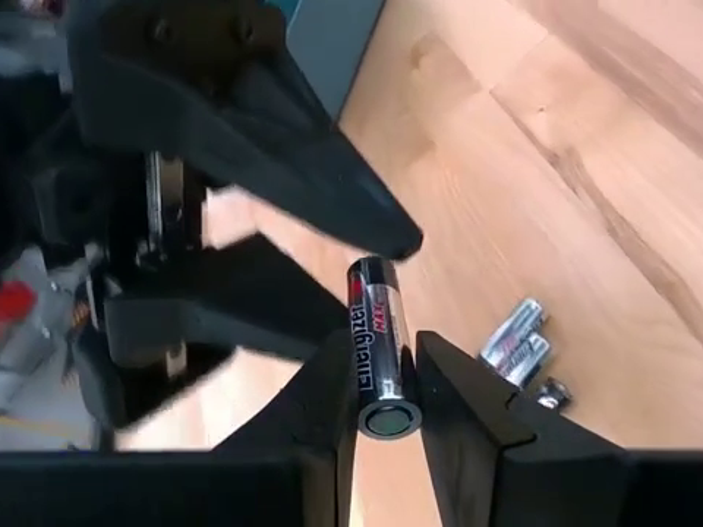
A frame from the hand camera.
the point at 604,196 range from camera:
23.1 centimetres
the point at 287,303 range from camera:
13.6 centimetres
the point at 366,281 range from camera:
12.4 centimetres
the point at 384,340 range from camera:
10.9 centimetres
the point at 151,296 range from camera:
13.5 centimetres
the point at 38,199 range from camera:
12.6 centimetres
